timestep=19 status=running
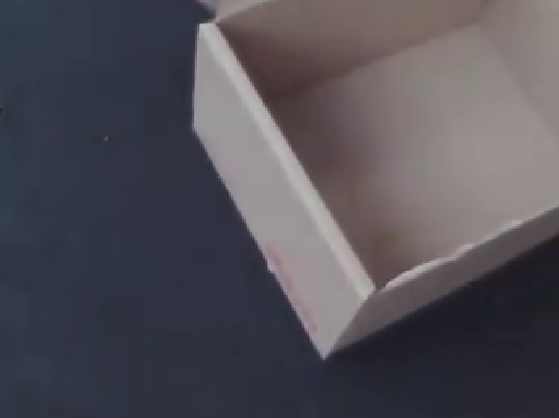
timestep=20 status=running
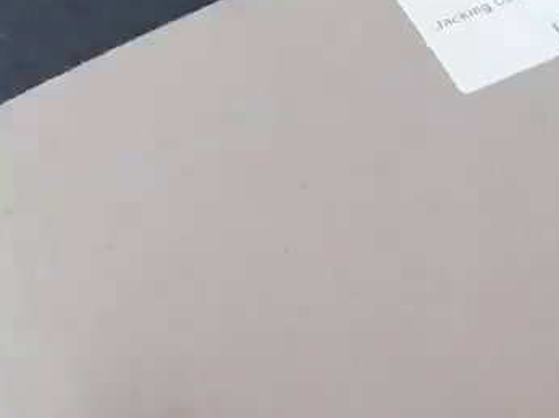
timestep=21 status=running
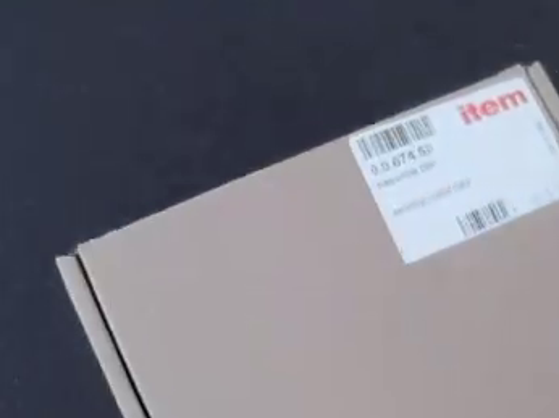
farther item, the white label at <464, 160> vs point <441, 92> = point <441, 92>
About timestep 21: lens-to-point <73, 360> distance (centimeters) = 34.4
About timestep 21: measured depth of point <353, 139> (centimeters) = 28.1
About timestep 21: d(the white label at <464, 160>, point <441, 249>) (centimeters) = 3.1
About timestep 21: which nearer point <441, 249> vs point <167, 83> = point <441, 249>
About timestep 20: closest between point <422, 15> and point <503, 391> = point <503, 391>
